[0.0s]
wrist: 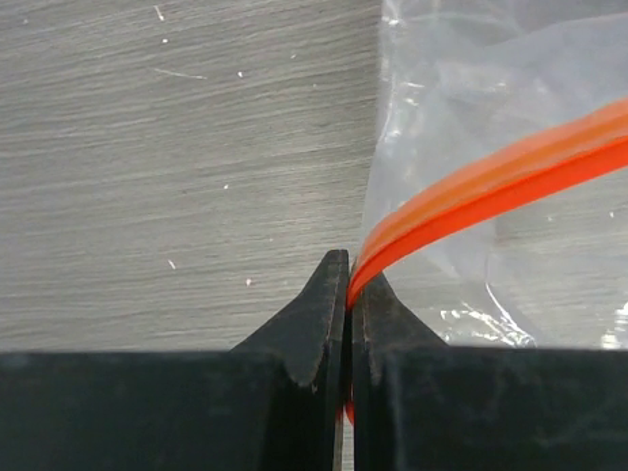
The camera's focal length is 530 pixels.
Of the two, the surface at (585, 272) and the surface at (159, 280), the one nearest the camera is the surface at (585, 272).
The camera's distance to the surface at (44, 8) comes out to thirty-six centimetres.
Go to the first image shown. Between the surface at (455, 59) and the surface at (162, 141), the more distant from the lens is the surface at (162, 141).
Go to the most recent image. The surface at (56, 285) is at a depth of forty-one centimetres.
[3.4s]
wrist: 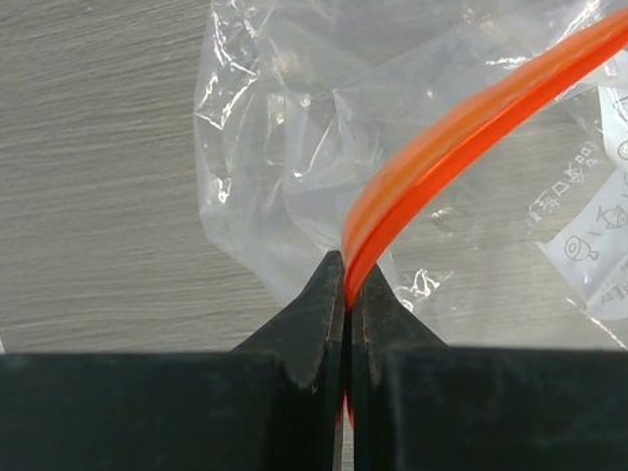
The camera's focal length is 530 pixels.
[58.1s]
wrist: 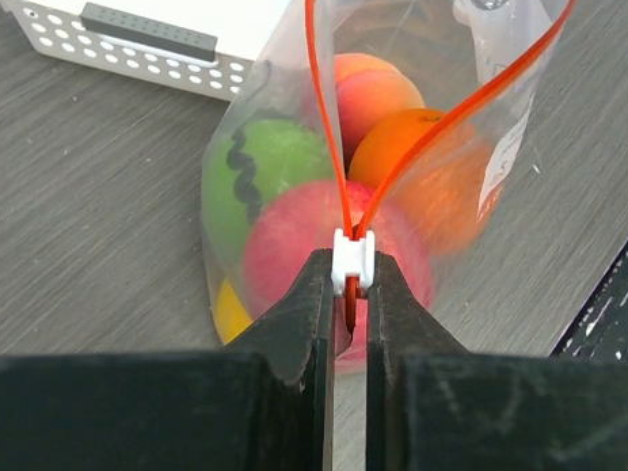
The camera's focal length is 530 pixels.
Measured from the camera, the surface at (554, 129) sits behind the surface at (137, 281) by nine centimetres.
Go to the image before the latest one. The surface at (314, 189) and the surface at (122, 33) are sixteen centimetres apart.
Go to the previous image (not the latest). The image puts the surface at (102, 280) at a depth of thirty-nine centimetres.
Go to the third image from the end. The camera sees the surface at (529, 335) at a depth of thirty-two centimetres.
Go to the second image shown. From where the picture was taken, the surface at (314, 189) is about thirty-two centimetres away.
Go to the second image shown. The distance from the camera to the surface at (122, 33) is thirty-four centimetres.
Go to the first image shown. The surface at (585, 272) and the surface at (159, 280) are twenty-eight centimetres apart.
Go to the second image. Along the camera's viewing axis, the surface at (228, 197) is thirty-four centimetres out.
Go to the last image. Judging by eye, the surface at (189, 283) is thirty-six centimetres from the camera.
